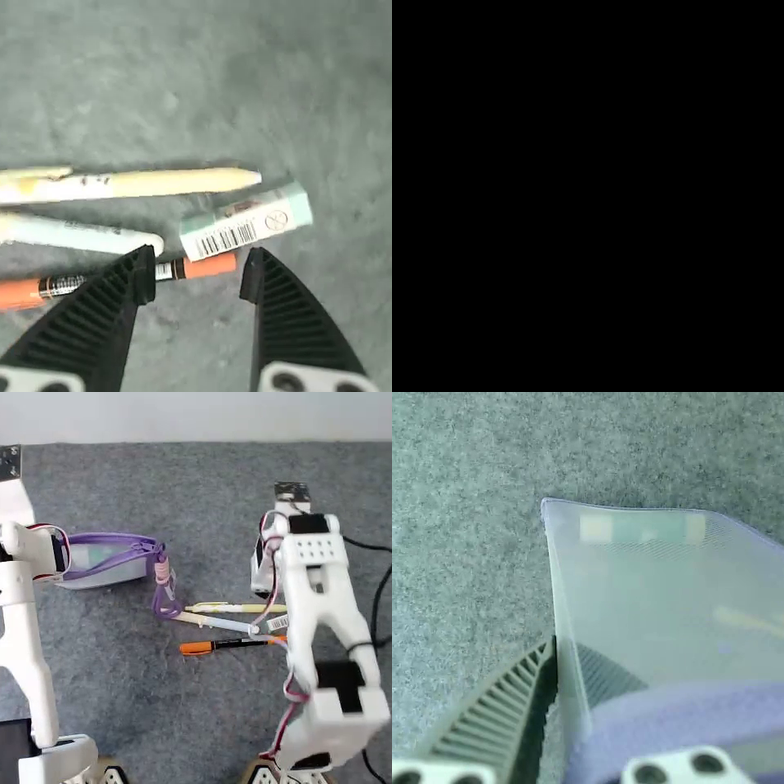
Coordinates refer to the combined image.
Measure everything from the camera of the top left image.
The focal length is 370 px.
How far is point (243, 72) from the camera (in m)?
0.17
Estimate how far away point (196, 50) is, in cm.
16.3
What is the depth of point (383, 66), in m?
0.16
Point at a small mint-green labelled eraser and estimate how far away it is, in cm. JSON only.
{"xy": [245, 223], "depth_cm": 17.0}
